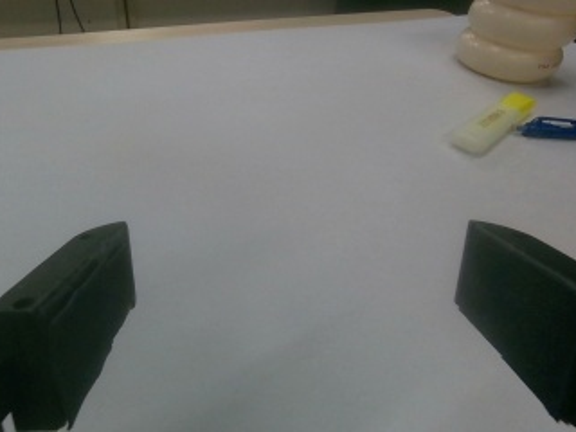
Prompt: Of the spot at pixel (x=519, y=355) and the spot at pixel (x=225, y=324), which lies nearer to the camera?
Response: spot at pixel (x=519, y=355)

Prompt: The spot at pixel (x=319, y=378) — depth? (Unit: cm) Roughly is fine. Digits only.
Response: 16

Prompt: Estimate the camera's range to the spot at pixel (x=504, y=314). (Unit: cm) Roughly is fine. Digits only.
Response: 8

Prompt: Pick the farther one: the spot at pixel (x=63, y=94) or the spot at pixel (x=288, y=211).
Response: spot at pixel (x=63, y=94)

